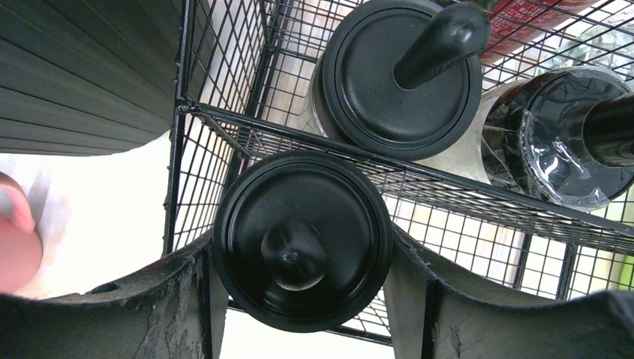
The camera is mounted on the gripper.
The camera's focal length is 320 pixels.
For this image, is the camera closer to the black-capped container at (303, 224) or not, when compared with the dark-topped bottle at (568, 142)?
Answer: yep
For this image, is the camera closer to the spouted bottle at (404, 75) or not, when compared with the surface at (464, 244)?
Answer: yep
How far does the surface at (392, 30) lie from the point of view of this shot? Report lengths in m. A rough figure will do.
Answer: 0.11 m
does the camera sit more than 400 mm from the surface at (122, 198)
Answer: nope
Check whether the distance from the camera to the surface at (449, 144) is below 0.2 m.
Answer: yep
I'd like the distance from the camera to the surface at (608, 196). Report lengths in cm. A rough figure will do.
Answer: 12 cm
